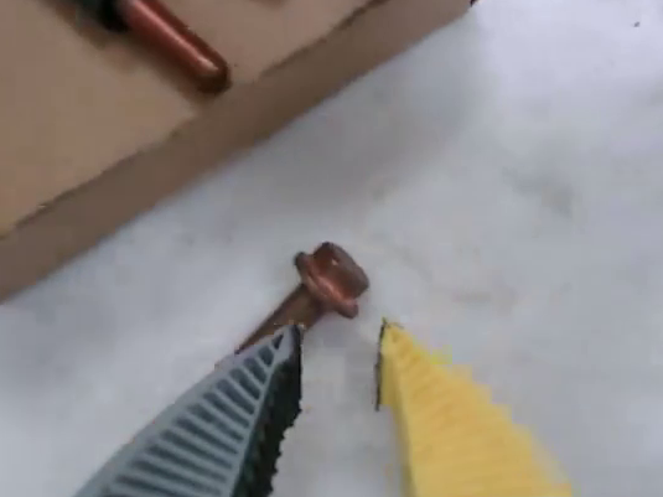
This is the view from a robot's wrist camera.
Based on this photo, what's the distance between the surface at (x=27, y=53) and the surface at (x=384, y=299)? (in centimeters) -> 12.6 centimetres.
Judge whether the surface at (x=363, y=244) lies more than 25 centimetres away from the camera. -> Nope.
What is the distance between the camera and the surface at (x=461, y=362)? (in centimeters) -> 14.7 centimetres.
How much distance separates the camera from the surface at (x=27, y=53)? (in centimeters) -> 16.4 centimetres.
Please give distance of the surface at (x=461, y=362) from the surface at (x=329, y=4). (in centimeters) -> 10.4 centimetres.
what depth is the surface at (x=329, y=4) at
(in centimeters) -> 15.5 centimetres.
